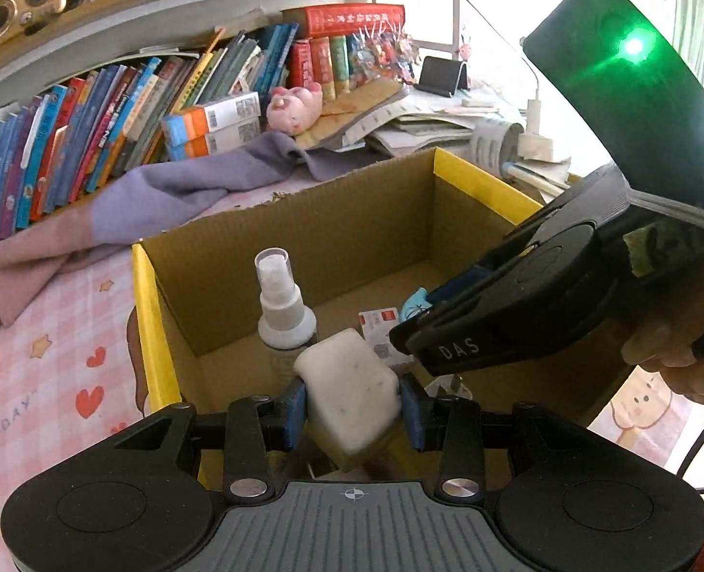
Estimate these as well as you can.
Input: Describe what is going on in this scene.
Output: A black gripper holds a whitish block over an open cardboard box with yellow edges, which has a few small items inside. A second black device marked DAS reaches in from the right, with a hand beside it. Behind the box are a row of books, a pink pig figure and piles of paper on a surface with a pink checked cover.
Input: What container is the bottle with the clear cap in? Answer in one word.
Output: Box
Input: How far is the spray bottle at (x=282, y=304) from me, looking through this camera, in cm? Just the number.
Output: 18.2
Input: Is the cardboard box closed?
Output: No, it's open.
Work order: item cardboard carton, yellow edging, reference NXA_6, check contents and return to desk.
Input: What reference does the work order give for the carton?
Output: NXA_6
